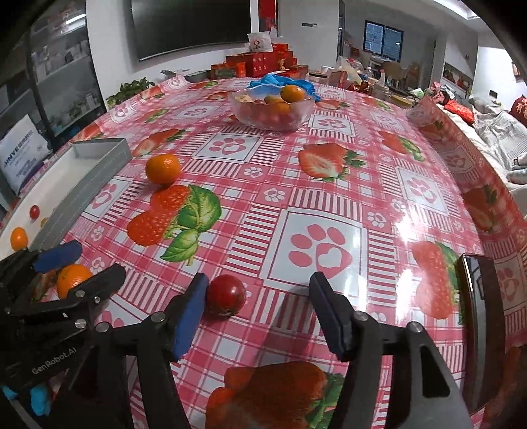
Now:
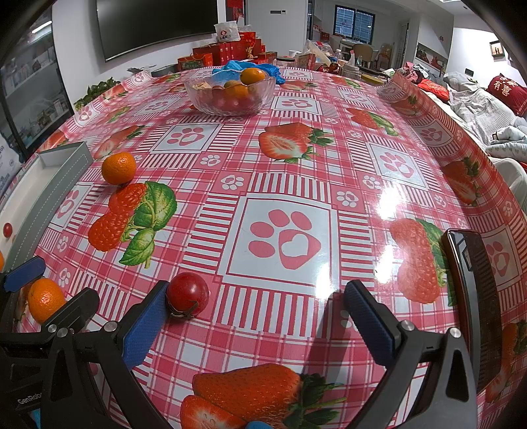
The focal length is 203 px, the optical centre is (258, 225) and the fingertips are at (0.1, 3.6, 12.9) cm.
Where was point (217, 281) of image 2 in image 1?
[258, 283]
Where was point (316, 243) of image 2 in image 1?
[348, 256]
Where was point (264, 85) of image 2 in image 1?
[305, 105]
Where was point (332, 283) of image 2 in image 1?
[360, 293]
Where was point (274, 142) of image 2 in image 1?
[312, 160]
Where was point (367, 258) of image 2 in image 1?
[391, 274]
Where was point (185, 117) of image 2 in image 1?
[225, 127]
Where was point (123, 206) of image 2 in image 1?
[166, 206]
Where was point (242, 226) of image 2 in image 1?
[283, 236]
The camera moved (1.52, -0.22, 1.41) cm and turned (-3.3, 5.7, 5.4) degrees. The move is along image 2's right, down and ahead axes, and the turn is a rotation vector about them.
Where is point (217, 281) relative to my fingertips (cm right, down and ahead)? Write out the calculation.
Match in image 1: (258, 283)
Lens distortion: small
With the camera's turn undone = (258, 283) rotated by (3.3, -5.7, -5.4) degrees = (243, 271)
Disparity in x = 243 - 217 = 26 px
Pixels from centre = 243 - 258 = -15 px
Depth = (focal length · move right - pixels from centre · move ahead) / disparity = (203 · 1.52 - (-15) · 1.41) / 26 = (308.56 - (-21.15)) / 26 = 329.71 / 26 = 12.7 cm
Right of the camera = (x - centre x) · depth / focal length = (217 - 258) · 12.7 / 203 = -2.6 cm
Down from the camera = (y - centre y) · depth / focal length = (281 - 225) · 12.7 / 203 = 3.5 cm
From the fingertips = (right, down, depth) - fingertips = (-2.6, 3.5, 12.7) - (0.1, 3.6, 12.9) = (-2.7, -0.1, -0.2) cm
Is that point where the fingertips would close? maybe
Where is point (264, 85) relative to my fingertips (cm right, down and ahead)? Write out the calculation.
Match in image 1: (305, 105)
Lens distortion: too large to triangulate
Depth ≈ 20.4 cm
Right of the camera ≈ 0.8 cm
Down from the camera ≈ -16.9 cm
From the fingertips = (right, down, depth) - fingertips = (0.8, -16.9, 20.4) - (0.1, 3.6, 12.9) = (0.7, -20.5, 7.5) cm
Is that point where the fingertips would close? no
